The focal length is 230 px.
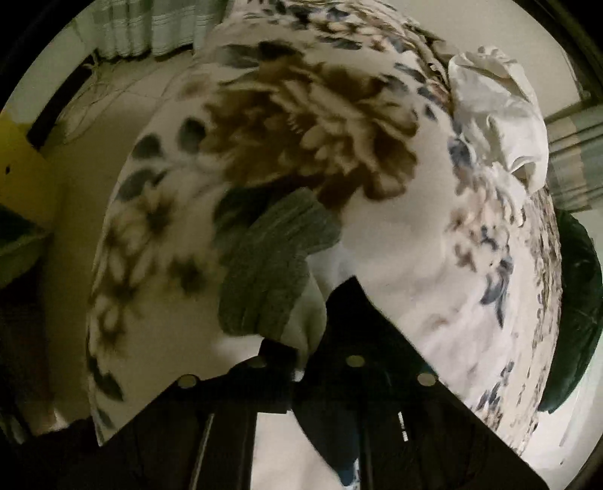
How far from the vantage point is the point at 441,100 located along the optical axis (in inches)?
7.50

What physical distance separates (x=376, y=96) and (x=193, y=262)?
202mm

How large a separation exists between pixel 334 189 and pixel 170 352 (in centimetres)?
14.3

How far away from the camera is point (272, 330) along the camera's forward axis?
3.76 inches

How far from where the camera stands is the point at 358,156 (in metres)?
0.16

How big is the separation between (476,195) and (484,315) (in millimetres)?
112

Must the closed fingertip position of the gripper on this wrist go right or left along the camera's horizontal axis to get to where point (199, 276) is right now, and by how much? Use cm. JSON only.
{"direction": "left", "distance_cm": 5.6}

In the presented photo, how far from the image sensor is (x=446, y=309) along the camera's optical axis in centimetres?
14.5

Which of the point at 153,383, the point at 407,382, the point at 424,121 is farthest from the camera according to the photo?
the point at 424,121

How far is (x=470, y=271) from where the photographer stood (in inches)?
6.12

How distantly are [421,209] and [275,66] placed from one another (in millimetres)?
175

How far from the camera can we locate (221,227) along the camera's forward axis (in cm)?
12.6

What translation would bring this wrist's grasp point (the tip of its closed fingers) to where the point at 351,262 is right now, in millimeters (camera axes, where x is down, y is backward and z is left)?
(-30, -9, -29)

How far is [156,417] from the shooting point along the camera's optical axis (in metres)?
0.05

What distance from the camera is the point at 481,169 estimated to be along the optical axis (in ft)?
0.61

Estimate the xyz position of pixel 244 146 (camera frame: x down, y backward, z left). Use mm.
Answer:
(-72, -138, 39)

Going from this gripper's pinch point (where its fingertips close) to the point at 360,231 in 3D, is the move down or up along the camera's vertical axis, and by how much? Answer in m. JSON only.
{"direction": "up", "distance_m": 0.050}

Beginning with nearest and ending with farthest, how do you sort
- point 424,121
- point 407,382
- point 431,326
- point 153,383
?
point 407,382, point 153,383, point 431,326, point 424,121

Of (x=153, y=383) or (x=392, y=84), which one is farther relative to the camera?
(x=392, y=84)

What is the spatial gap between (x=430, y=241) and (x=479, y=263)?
62mm

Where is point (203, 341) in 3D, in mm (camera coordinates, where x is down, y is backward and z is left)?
(47, -112, 54)

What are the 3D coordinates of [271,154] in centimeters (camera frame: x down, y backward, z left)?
(-6.6, -14.1, 2.1)

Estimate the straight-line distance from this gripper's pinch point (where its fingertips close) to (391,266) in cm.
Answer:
6.6

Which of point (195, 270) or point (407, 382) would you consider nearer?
point (407, 382)

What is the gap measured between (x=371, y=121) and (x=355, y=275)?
128mm

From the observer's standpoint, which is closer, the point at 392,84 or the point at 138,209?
the point at 138,209

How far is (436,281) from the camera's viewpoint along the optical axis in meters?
0.15
